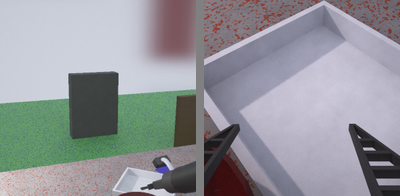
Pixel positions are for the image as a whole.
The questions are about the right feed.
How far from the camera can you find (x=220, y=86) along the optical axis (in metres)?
0.195

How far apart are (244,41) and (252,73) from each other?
0.035m

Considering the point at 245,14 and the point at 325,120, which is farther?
the point at 245,14

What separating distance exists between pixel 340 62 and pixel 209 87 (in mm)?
152

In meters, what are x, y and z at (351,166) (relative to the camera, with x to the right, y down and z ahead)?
(0.042, 0.059, 0.147)

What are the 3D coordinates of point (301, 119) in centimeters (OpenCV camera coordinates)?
(-0.1, 2.1, 17.2)

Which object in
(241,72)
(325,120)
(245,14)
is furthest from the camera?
(245,14)

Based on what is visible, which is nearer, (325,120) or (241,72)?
(325,120)

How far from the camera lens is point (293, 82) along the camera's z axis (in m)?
0.197

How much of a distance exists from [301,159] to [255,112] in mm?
65

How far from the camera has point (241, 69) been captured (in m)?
0.207

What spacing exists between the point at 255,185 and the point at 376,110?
0.433 ft

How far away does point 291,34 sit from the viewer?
8.81 inches

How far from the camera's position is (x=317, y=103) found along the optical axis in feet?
0.596

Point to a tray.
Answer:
[316, 100]

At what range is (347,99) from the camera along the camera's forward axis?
0.601 ft

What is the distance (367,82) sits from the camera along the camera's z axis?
196 millimetres

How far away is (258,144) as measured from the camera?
0.522ft
